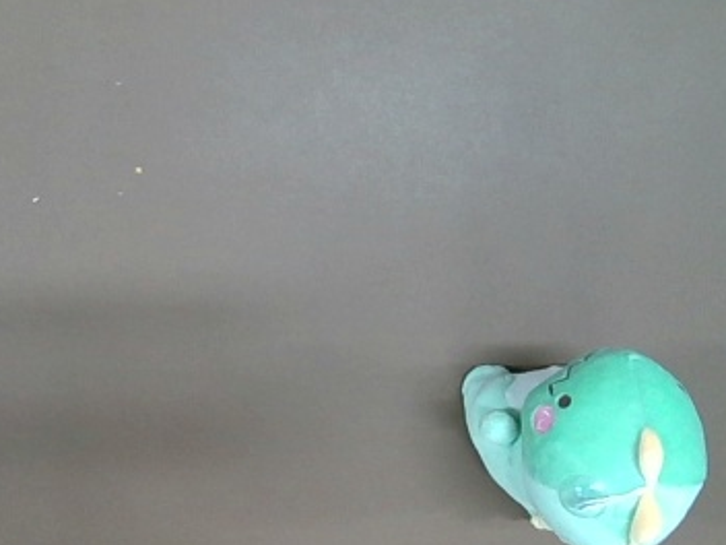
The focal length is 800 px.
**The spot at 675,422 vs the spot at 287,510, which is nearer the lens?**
the spot at 675,422

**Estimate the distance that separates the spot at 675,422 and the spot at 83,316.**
16.0 inches

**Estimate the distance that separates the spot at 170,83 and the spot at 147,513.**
13.0 inches

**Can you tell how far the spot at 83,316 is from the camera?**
23.1 inches

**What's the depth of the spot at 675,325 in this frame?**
25.0 inches

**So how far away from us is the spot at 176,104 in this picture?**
22.8 inches

